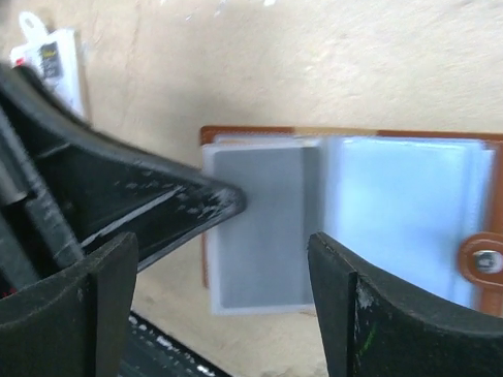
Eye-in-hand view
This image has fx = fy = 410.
<question>For alignment with the silvery grey credit card at (260, 245), what lateral step should the arm take?
A. 2.0 cm right
B. 2.0 cm left</question>
<answer>A</answer>
<question>Robot, how far forward along the gripper's axis is the silvery grey credit card at (260, 245) from your fingertips?
A. 6.7 cm
B. 3.7 cm
C. 2.1 cm</question>
<answer>B</answer>
